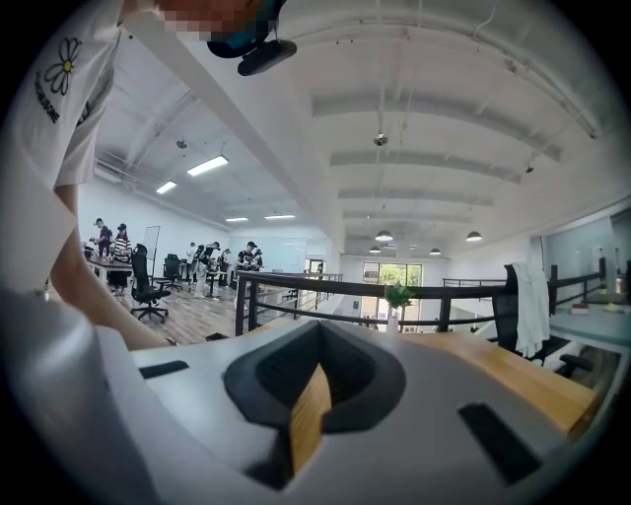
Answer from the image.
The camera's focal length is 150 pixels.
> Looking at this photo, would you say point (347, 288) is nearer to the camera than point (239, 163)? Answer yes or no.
Yes
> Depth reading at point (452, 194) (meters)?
It's 3.63 meters away.
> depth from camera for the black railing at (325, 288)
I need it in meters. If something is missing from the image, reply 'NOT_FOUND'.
Somewhere near 0.96 meters.
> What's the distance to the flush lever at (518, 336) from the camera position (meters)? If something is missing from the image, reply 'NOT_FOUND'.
NOT_FOUND
